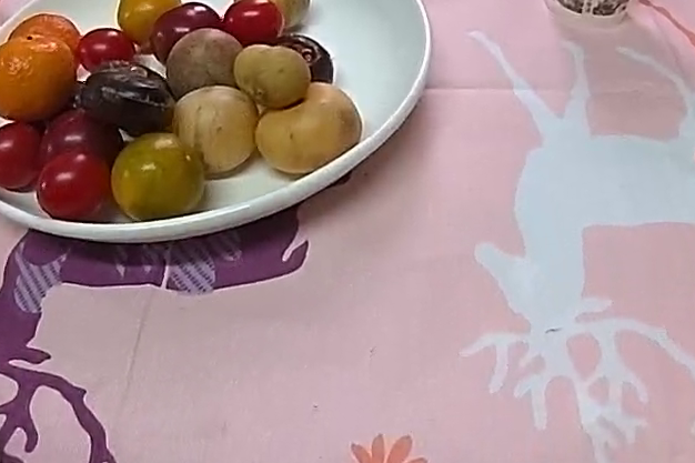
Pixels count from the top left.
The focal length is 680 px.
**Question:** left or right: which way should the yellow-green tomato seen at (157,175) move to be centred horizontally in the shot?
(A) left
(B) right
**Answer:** B

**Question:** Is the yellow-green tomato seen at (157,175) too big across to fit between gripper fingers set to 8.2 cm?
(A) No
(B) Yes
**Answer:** A

